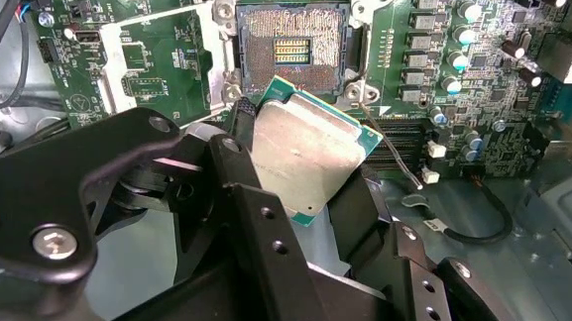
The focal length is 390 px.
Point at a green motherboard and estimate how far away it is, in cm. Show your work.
Pixel: (395, 25)
Edges: (43, 56), (536, 56)
Size in the image = 536 - 43 = 493 px
Actual size ≈ 28.0 cm
Distance = focal length * actual size / size in the image = 390 * 28.0 / 493 = 22.2 cm
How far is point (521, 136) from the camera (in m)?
0.248
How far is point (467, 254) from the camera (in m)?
0.221
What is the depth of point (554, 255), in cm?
20.1
